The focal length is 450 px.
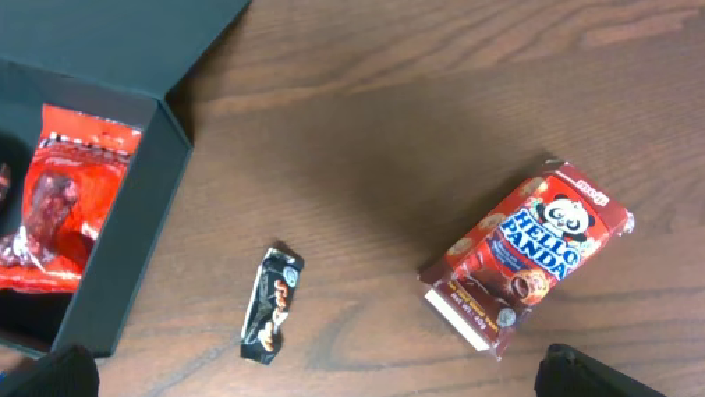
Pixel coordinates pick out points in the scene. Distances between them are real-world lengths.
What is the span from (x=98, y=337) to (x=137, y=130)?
0.160 metres

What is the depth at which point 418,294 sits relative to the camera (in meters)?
0.354

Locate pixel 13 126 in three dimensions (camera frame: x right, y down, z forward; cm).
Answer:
(-29.3, -6.3, 36.6)

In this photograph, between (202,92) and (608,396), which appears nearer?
(608,396)

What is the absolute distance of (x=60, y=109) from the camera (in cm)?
35.1

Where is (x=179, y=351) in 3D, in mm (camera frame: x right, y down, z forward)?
(-131, 115, 326)

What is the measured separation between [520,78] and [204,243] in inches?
12.23

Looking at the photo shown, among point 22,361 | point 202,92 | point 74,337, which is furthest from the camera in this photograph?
point 202,92

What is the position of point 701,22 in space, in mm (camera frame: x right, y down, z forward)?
(323, -163, 453)

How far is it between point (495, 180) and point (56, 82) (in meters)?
0.348

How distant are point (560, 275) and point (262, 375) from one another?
0.221m

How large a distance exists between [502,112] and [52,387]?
0.396 meters

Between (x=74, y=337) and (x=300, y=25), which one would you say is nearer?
(x=74, y=337)

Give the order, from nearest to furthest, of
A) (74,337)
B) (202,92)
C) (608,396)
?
(608,396), (74,337), (202,92)

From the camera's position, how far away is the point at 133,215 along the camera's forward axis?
0.302m

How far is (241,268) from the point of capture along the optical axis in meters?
0.349

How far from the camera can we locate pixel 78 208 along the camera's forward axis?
12.28 inches

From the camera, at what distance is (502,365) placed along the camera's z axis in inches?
13.47

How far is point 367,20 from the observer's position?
0.428 m

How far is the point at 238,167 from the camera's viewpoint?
37.5 centimetres

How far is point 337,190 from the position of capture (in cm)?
37.5

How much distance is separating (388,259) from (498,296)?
0.087m

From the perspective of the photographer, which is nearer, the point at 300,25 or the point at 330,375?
the point at 330,375
